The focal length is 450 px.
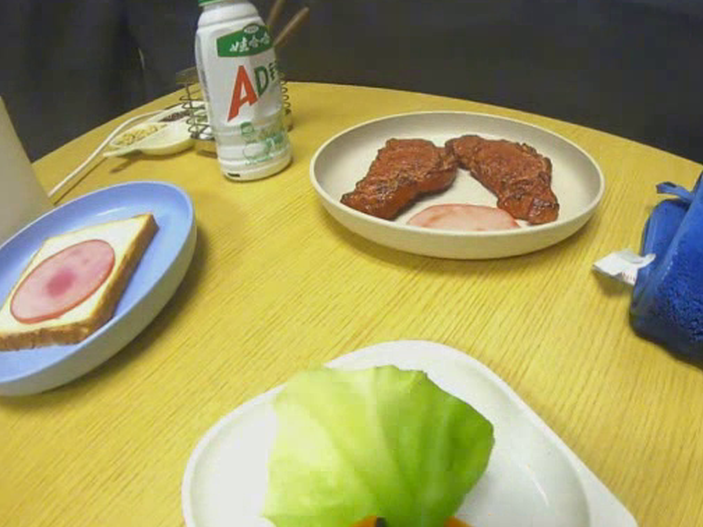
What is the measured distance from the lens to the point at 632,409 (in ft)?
0.61

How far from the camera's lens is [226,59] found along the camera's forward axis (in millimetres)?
330

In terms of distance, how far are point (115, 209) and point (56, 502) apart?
296 millimetres

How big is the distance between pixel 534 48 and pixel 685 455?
543 mm

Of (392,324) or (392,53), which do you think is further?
(392,53)

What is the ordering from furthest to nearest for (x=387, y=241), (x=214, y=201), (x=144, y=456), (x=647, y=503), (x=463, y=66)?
(x=463, y=66) → (x=214, y=201) → (x=387, y=241) → (x=144, y=456) → (x=647, y=503)

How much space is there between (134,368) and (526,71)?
56.7 cm

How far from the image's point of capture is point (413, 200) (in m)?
0.35

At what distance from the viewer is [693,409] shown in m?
0.18

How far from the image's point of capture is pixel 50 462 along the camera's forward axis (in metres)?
0.19

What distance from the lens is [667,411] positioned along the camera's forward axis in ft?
0.59

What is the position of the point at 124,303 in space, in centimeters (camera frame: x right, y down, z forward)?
(-15.8, 2.5, 28.1)

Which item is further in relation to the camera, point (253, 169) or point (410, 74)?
point (410, 74)

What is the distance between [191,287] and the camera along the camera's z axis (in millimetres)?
297

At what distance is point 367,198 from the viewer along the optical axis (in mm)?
322

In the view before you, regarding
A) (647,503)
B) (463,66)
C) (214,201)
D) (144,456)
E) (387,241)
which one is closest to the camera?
(647,503)

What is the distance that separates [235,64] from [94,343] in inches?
10.63

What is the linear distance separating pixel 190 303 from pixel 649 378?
0.29m

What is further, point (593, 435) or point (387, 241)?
point (387, 241)

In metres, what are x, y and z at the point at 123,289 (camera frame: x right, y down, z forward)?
(-0.165, 0.015, 0.295)

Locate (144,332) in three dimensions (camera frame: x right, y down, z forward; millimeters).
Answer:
(-136, 46, 267)

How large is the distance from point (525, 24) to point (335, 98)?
0.939 feet

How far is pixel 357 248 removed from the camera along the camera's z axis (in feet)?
1.03
